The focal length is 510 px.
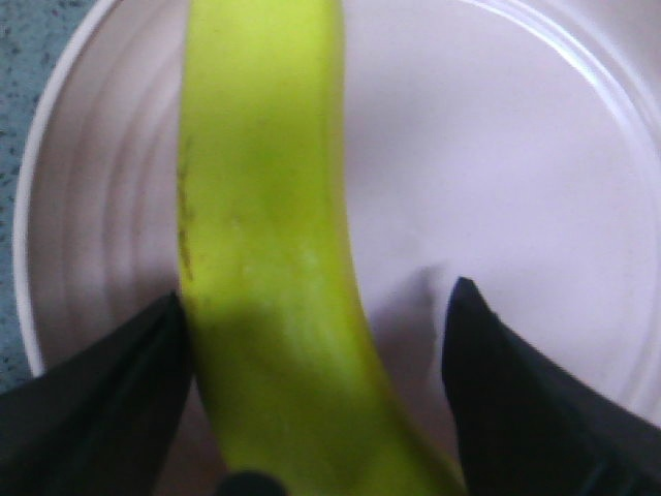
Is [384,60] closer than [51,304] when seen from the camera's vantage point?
No

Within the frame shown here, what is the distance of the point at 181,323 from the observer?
4.16 inches

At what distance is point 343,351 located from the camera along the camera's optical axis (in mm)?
98

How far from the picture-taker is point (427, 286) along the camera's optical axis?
145 mm

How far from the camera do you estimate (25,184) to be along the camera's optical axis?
4.32 inches

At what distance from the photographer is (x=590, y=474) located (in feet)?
0.226

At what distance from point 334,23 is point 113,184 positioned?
64 millimetres

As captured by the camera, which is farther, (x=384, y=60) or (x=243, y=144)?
(x=384, y=60)

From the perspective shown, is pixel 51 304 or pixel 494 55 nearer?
pixel 51 304

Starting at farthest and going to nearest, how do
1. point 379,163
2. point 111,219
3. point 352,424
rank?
1. point 379,163
2. point 111,219
3. point 352,424

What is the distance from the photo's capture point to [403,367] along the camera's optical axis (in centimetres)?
14.1

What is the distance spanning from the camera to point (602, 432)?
0.070m

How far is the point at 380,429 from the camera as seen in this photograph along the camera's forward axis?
0.096 meters

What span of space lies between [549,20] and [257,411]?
134 millimetres

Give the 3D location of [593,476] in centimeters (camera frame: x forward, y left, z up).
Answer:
(6.8, -3.5, -3.4)

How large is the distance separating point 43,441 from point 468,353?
0.081 m

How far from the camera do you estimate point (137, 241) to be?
0.127 meters

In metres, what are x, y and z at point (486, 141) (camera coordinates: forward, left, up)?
(0.152, -0.046, 0.025)

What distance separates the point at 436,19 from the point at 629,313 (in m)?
0.104

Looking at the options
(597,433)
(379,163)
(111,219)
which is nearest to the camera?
(597,433)

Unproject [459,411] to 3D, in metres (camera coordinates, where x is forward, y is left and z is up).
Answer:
(0.115, -0.029, -0.042)

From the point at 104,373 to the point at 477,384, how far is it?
7.1 cm

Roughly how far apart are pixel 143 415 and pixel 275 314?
0.029 metres
